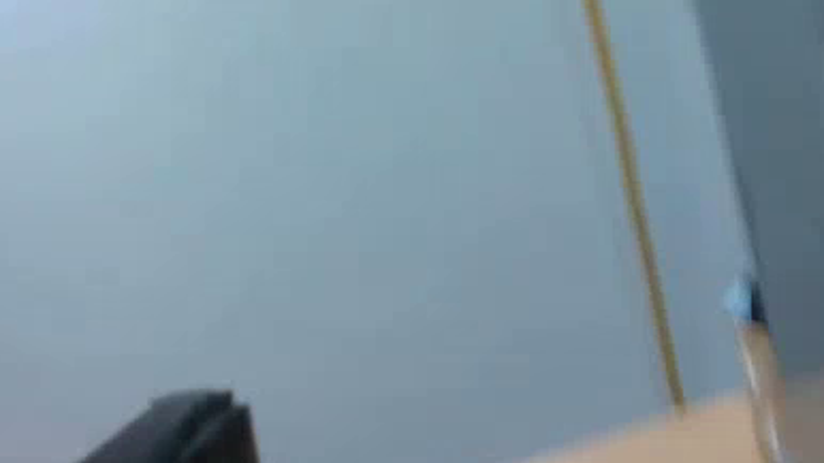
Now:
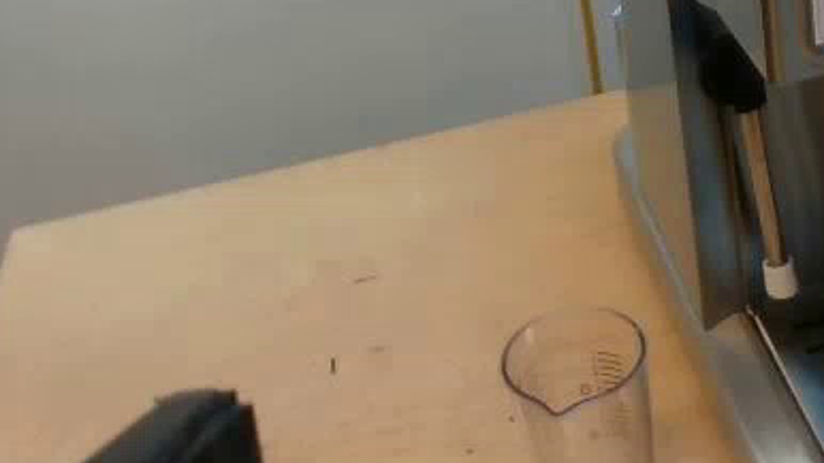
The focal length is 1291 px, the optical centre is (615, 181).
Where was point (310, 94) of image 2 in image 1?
[343, 387]
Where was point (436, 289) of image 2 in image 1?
out of view
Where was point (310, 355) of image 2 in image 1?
out of view
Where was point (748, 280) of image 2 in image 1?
out of view
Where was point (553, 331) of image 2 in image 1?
out of view
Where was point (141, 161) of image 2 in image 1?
out of view
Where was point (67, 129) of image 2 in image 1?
[60, 447]
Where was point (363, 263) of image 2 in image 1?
out of view
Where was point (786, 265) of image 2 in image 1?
out of view
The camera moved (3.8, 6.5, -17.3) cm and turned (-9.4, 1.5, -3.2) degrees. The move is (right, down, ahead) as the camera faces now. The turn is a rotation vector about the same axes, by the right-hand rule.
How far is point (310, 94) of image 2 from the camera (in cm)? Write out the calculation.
Match in image 1: (343, 387)
Lens distortion: small
Without the rotation = (343, 387) rotated by (9.4, -1.5, 3.2) degrees = (306, 158)
Shift in y = 158 - 94 = 64 px
Pixels from centre = 158 - 181 = -23 px
Depth = (focal length * move down - pixels from centre * move ahead) / shift = (1291 * 6.5 - (-23) * (-17.3)) / 64 = (8391.5 - 397.9) / 64 = 7993.6 / 64 = 124.9 cm
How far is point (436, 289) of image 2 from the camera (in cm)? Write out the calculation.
Match in image 1: out of view, so can't triangulate
Depth by eye: about 68.0 cm
